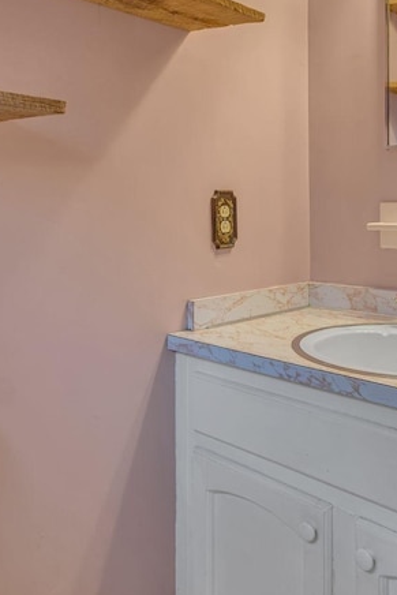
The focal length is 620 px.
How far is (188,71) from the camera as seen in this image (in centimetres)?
144

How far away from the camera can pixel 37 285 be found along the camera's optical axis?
125 cm

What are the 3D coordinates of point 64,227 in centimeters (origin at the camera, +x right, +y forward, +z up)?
(-27, 127, 15)

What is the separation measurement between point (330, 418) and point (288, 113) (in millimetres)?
933

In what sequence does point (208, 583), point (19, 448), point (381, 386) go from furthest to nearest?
point (208, 583)
point (19, 448)
point (381, 386)

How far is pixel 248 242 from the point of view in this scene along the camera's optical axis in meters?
1.66

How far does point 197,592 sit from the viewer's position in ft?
4.99

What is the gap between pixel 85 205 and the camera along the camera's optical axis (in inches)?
51.0

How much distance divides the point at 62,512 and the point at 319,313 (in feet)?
2.68

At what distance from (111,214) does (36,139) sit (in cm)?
23

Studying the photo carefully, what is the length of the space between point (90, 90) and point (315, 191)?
0.79m

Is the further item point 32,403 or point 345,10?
point 345,10

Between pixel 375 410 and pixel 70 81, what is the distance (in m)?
0.86

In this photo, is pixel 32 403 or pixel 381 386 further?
pixel 32 403

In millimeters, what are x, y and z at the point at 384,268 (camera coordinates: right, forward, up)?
(502, 1660, 83)

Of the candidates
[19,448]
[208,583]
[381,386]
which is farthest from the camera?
[208,583]

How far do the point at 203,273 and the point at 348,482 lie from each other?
62cm

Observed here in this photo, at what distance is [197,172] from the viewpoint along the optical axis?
1.50 metres

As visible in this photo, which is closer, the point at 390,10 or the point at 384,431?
the point at 384,431

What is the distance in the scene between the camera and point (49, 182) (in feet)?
4.06

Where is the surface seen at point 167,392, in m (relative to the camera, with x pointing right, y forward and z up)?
(-0.07, 1.52, -0.21)

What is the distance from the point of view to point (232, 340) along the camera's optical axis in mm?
1400

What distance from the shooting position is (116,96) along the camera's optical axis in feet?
4.31
